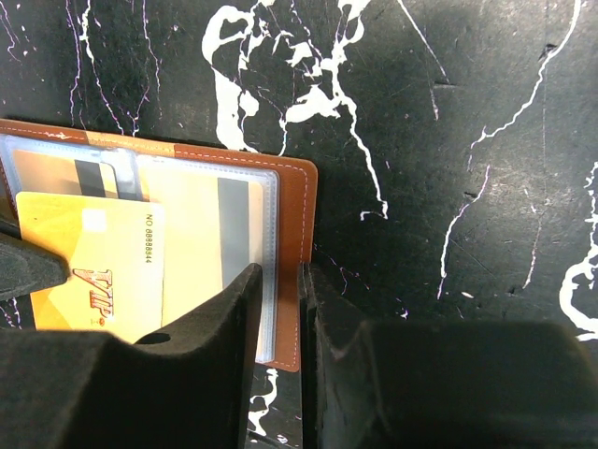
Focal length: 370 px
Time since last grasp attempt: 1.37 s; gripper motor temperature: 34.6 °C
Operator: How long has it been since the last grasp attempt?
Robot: 1.37 s
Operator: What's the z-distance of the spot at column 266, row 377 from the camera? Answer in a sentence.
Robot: From the look of it, the spot at column 266, row 377 is 192 mm from the camera.
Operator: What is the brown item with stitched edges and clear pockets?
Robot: A card holder
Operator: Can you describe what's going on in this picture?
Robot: A gripper with dark fingers is over a black surface with white veins. Beside it lies an open brown card holder with clear plastic pockets, and a yellow-orange card with red lettering sits over its left part.
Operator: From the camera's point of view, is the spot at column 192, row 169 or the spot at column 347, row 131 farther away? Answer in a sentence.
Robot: When the spot at column 347, row 131 and the spot at column 192, row 169 are compared by camera distance, the farther is the spot at column 192, row 169.
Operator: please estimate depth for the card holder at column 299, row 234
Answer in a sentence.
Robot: In camera coordinates, the card holder at column 299, row 234 has a depth of 146 mm.
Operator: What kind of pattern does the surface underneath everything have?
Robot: White marble-like veins on black
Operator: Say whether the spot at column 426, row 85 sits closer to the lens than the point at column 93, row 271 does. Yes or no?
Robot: yes
